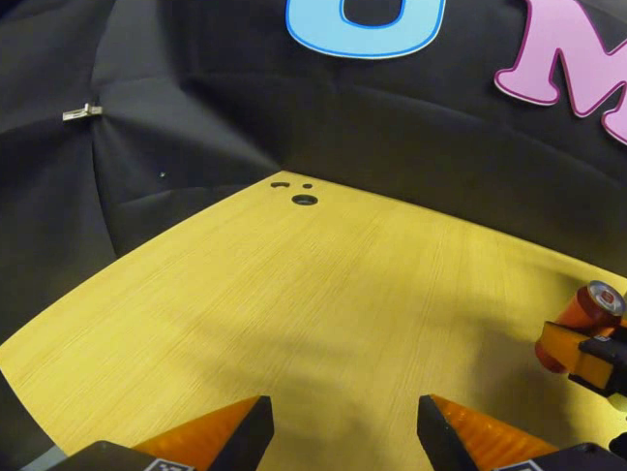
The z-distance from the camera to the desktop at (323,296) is 40.3 centimeters.
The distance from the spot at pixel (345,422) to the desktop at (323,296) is 19.5 centimeters.
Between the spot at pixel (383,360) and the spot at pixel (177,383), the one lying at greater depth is the spot at pixel (383,360).
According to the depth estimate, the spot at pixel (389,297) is 41.0 centimeters from the camera.
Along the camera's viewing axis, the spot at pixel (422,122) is 51.7 centimeters out.
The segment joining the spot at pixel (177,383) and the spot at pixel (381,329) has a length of 24.7 centimeters.
